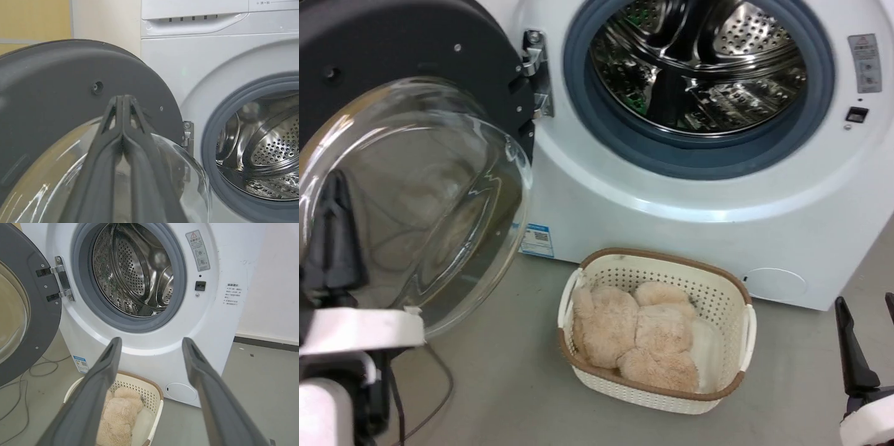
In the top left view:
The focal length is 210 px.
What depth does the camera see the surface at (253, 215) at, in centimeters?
50.3 centimeters

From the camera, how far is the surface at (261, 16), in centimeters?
37.1 centimeters

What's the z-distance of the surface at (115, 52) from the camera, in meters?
0.241 meters

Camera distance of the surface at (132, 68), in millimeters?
266 millimeters

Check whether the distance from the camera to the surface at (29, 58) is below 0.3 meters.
Yes

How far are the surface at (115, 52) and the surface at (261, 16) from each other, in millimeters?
288 millimeters

